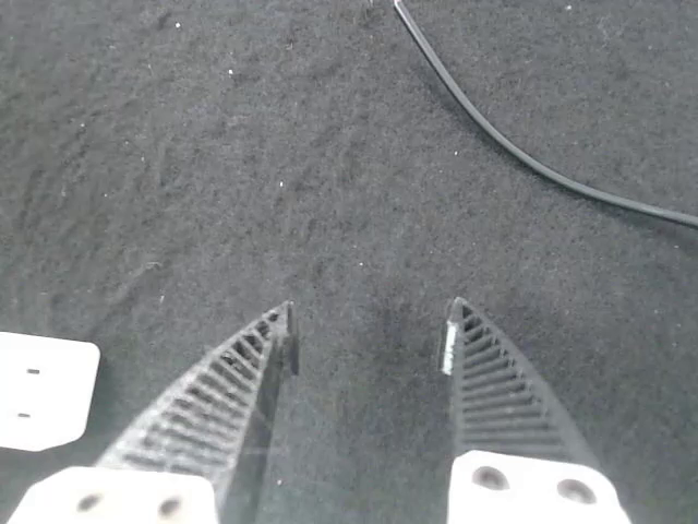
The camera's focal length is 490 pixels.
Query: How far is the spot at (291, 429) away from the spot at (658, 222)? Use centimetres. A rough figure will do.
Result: 13 centimetres
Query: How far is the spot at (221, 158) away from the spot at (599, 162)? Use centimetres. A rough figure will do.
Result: 12 centimetres
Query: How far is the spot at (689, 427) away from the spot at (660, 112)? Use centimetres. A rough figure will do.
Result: 10 centimetres
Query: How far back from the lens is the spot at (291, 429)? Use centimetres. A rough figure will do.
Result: 15 centimetres
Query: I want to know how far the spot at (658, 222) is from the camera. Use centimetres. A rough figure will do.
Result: 15 centimetres
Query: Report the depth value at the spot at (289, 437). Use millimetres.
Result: 146 millimetres
